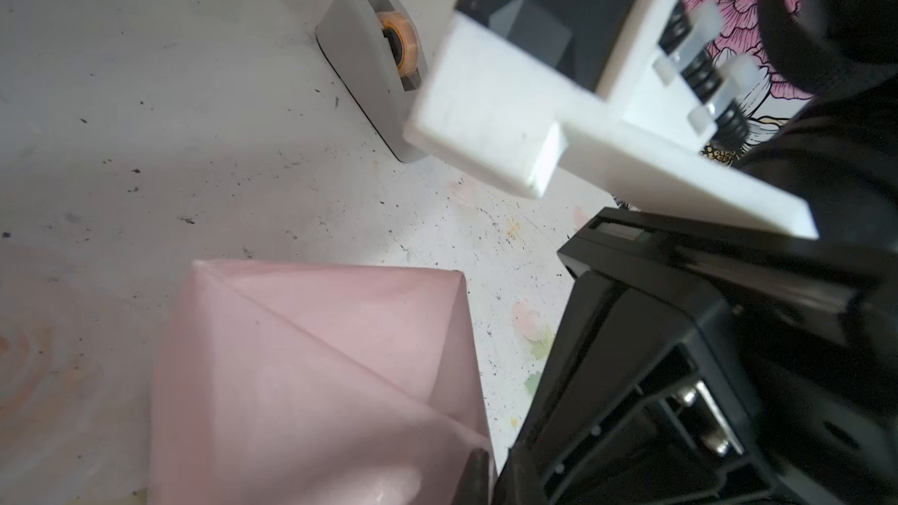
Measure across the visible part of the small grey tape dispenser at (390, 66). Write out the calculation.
True size ≈ 6.6 cm
Opposite edges: (351, 94), (421, 45)
Size in pixels = √((421 − 351)² + (94 − 45)²) = 85 px
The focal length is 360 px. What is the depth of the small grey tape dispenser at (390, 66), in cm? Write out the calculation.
Distance from the camera = focal length × true size / size in pixels = 360 × 6.6 / 85 = 28.0 cm
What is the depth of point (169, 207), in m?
0.190
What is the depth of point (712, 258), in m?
0.093
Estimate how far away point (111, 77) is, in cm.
19.0
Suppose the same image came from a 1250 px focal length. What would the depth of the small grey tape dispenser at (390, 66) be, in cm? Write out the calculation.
Distance from the camera = focal length × true size / size in pixels = 1250 × 6.6 / 85 = 97.1 cm
